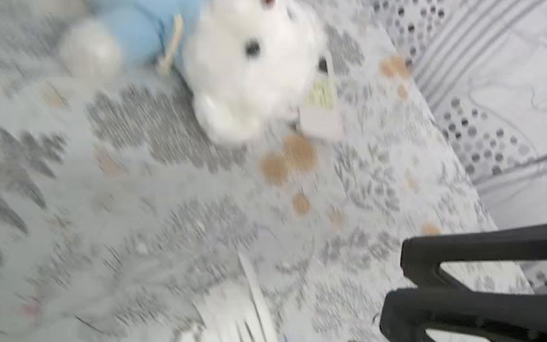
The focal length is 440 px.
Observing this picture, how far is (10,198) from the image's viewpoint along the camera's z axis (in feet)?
0.980

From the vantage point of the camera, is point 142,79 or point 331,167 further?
point 331,167

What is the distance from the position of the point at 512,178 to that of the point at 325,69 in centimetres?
32.5

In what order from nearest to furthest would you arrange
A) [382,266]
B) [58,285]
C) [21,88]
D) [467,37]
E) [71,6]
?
[58,285], [21,88], [71,6], [382,266], [467,37]

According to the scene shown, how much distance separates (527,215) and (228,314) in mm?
476

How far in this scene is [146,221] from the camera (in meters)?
0.336

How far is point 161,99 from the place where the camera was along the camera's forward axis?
1.273 ft

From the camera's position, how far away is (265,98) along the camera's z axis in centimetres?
36.2

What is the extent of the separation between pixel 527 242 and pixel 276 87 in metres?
0.239

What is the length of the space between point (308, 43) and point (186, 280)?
0.200 meters

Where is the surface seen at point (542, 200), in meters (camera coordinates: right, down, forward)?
(0.374, 0.038, 0.579)

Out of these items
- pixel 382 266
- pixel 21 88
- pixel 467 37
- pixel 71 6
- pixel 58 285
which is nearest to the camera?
pixel 58 285

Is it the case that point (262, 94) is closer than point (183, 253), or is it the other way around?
point (183, 253)

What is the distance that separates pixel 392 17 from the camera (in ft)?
2.329

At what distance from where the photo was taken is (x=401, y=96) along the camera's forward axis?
0.596 metres

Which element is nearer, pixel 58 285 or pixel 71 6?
pixel 58 285

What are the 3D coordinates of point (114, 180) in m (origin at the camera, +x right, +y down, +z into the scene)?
(-0.111, 0.004, 0.336)

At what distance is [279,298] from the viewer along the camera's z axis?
362mm

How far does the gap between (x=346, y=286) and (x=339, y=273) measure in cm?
1.2

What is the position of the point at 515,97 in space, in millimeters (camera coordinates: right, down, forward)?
(346, -98, 584)

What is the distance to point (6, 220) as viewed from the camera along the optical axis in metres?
0.293

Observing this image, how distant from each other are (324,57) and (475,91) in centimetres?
27.0

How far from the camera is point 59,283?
0.292 metres
